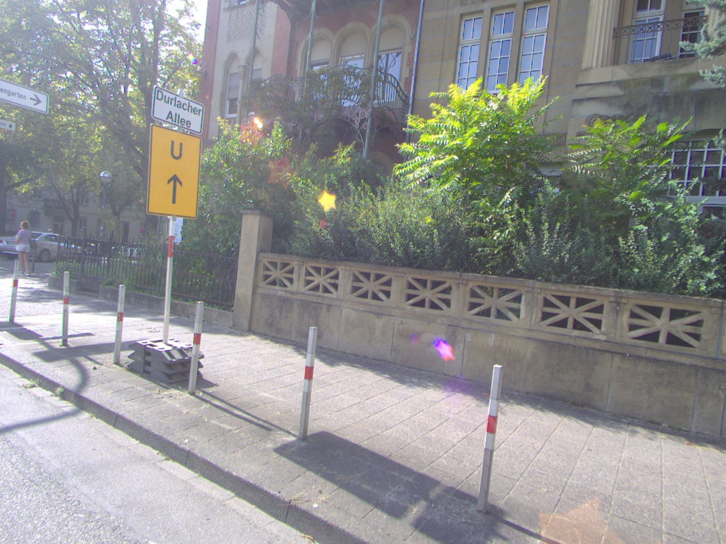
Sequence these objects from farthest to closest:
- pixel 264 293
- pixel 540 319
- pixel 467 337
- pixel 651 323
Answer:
pixel 264 293, pixel 467 337, pixel 540 319, pixel 651 323

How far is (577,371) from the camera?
5241 millimetres

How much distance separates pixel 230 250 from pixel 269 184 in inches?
61.6

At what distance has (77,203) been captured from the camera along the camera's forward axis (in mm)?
48545

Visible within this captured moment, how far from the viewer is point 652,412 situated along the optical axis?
484 centimetres

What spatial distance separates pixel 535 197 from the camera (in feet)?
23.0

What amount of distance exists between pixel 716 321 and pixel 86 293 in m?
11.8

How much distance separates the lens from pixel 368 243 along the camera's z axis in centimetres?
684

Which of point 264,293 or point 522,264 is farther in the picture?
point 264,293

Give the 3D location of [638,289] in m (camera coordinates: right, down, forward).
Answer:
(3.40, 0.21, 5.50)

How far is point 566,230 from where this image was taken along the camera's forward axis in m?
5.96

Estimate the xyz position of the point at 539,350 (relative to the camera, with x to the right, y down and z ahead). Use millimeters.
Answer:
(2166, 928, 5464)

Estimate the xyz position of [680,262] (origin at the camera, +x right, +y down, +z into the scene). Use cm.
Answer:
(361, -10, 507)

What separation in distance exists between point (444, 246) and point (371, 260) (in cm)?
112

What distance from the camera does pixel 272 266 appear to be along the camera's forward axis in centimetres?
778

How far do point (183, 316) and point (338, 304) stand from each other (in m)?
3.57

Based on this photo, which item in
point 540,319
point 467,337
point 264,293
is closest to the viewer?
point 540,319

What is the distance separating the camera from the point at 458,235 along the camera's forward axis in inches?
257

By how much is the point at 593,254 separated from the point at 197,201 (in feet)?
15.7

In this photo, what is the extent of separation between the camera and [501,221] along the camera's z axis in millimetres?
6308

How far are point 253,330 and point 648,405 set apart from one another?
5878mm

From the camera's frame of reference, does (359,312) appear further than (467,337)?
Yes

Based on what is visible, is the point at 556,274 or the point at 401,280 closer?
the point at 556,274
